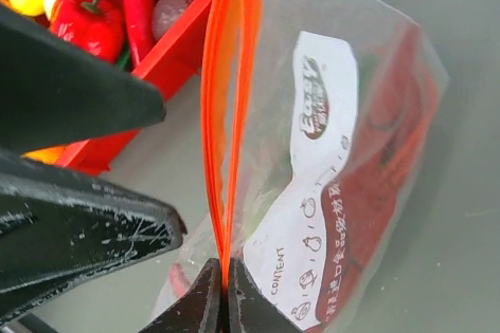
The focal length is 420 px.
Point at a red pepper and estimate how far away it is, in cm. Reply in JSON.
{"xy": [89, 22], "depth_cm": 39.0}
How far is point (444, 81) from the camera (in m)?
0.322
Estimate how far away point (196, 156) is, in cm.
42.0
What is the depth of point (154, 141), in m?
0.442
